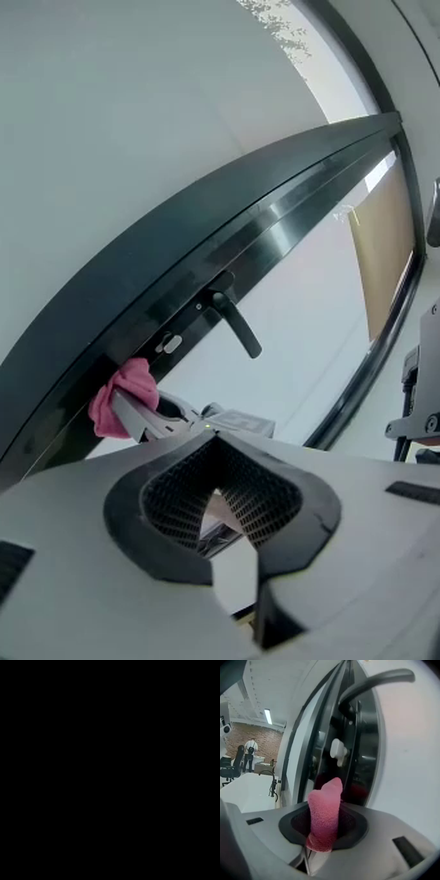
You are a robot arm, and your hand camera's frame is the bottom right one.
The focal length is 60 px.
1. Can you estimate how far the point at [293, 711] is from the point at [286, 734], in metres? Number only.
0.83
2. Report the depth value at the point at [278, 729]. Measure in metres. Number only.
2.25
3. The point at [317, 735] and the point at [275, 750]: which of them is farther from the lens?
point at [275, 750]
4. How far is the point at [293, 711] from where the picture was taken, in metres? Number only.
1.45
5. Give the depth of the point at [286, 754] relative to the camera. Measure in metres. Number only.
1.35
